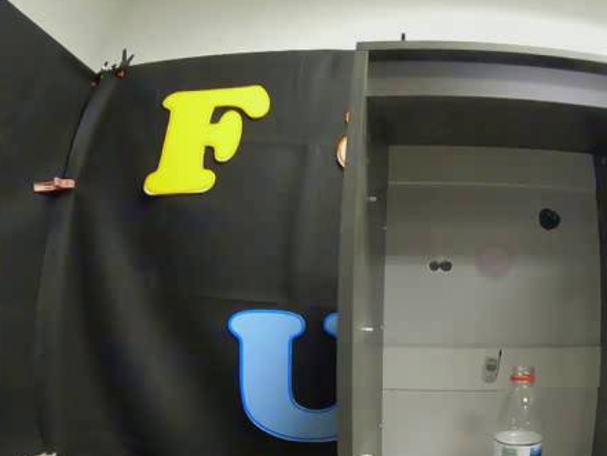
the grey cabinet near (358, 343) z distance from camera (inches): 16.4
pixel (209, 150) z distance from camera (inches): 39.9
pixel (556, 325) z distance from camera (inches): 23.7
pixel (401, 161) z distance from camera (inches): 29.2
pixel (394, 398) z distance from camera (inches): 24.7
pixel (289, 130) z distance from camera (inches): 39.5
depth of pixel (383, 367) (inches): 25.4
